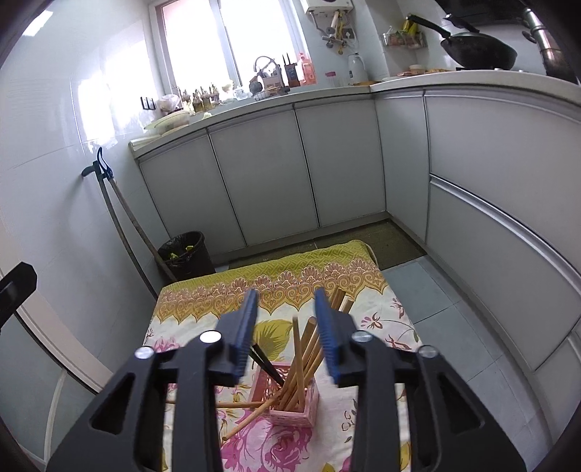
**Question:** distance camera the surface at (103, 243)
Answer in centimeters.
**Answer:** 58.8 centimeters.

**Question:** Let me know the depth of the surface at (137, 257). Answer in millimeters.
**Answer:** 779 millimeters.

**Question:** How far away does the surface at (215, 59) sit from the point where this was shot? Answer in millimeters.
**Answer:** 1189 millimeters.

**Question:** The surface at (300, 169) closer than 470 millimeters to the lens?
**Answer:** No.

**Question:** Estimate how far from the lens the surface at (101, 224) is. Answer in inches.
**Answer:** 23.2 inches.

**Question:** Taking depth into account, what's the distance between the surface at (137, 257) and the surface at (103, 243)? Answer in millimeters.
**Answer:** 203 millimeters.

